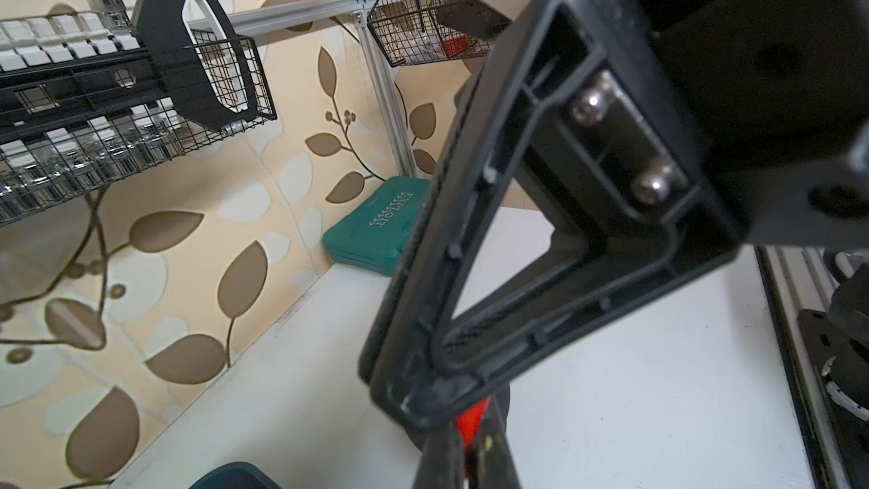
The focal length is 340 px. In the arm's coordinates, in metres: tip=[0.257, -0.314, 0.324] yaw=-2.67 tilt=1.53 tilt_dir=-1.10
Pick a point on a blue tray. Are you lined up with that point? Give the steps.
Blue tray: pixel (230, 485)
Spot straight below the gripper: (468, 403)
Offset right in the image ≈ -0.293 m
Offset up in the image ≈ 0.118 m, after correcting for the viewing angle (in raw pixels, the point is below the landing spot)
Image right, in the arm's axes = (cos(yaw), sin(yaw)) = (cos(-2.67), sin(-2.67)) = (-0.891, -0.454)
Image up, in the arm's axes = (-sin(yaw), cos(yaw)) = (0.454, -0.891)
Move = offset right · image right + offset up · image up = -0.293 · (-0.891, -0.454) + 0.118 · (0.454, -0.891) = (0.315, 0.028) m
Target = tip + move = (0.257, -0.314) + (0.315, 0.028) = (0.572, -0.286) m
Length of the move = √(0.315² + 0.028²) = 0.316 m
Lined up (within 0.02 m)? 0.316 ≥ 0.02, so no
